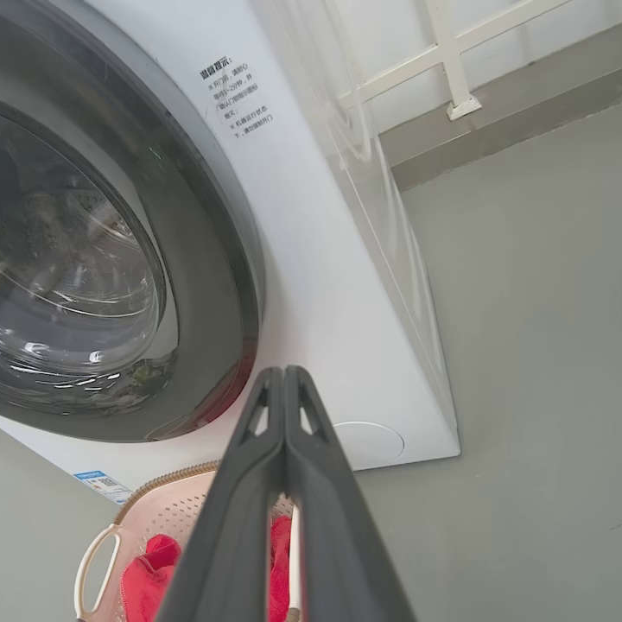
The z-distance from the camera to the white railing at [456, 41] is eighty-six centimetres.
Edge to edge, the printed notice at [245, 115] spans three centimetres.
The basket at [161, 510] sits fifty-three centimetres from the camera.
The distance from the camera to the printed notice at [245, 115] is twenty-six centimetres.
